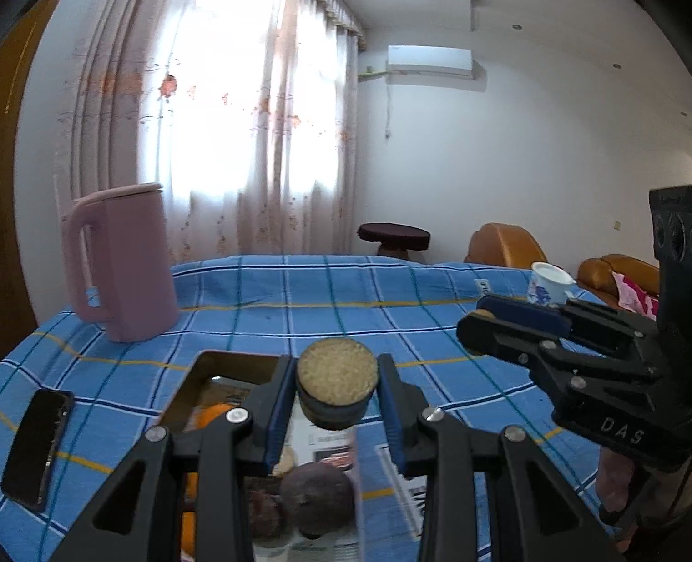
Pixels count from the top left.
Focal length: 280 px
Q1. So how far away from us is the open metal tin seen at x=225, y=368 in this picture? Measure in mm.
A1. 255 millimetres.

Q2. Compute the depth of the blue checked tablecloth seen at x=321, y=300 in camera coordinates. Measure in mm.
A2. 459 millimetres.

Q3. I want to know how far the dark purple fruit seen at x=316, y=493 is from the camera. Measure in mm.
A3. 123 millimetres.

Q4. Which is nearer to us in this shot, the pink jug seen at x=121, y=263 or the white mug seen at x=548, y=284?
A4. The pink jug.

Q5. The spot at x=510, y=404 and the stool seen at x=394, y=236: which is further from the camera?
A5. The stool seen at x=394, y=236.

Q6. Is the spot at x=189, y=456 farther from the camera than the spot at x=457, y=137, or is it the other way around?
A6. The spot at x=457, y=137.

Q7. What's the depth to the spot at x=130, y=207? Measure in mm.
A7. 267 millimetres.

